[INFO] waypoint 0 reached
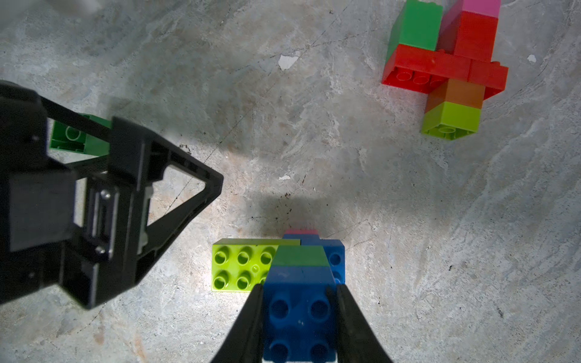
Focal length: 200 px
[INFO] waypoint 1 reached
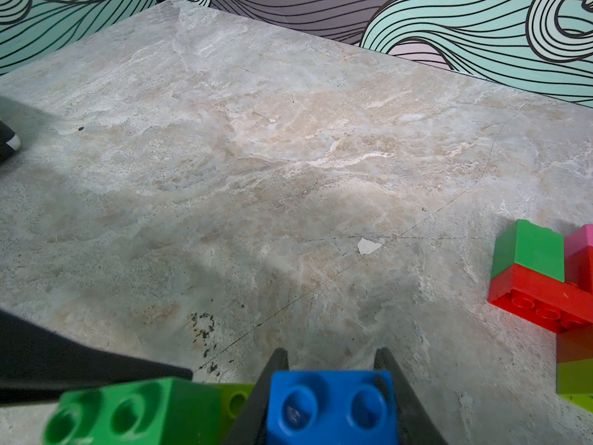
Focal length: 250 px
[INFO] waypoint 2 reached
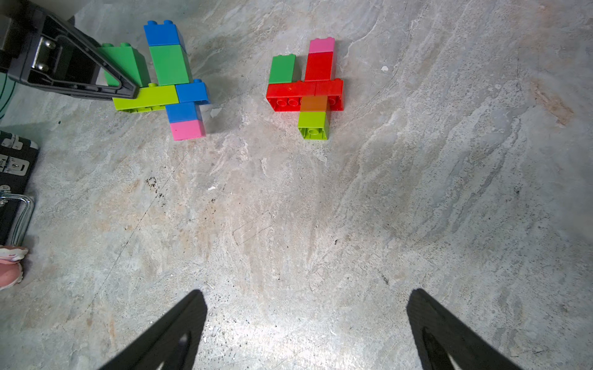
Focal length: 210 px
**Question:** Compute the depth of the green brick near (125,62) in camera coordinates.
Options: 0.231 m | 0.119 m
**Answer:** 0.231 m

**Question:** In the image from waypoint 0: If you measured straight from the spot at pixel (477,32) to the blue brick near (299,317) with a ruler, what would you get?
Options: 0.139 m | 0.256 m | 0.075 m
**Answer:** 0.256 m

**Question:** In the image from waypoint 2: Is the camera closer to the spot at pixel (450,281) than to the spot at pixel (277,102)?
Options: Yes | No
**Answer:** Yes

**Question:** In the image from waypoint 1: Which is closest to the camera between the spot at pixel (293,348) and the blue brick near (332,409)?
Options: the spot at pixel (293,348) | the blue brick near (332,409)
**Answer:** the blue brick near (332,409)

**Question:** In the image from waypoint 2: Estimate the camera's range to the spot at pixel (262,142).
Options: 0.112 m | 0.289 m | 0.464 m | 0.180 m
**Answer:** 0.289 m

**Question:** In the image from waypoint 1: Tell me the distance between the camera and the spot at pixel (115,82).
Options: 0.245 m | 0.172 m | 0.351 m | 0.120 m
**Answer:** 0.351 m

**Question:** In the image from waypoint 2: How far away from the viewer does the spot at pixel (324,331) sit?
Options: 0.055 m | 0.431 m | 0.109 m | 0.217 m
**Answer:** 0.217 m

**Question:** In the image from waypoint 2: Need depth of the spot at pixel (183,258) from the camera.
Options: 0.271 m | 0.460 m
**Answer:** 0.271 m

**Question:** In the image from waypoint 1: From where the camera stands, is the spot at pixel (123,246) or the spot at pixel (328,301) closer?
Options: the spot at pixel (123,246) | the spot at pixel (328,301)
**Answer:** the spot at pixel (328,301)

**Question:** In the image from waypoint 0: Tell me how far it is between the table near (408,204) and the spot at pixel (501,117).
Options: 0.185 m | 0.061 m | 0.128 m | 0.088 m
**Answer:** 0.128 m

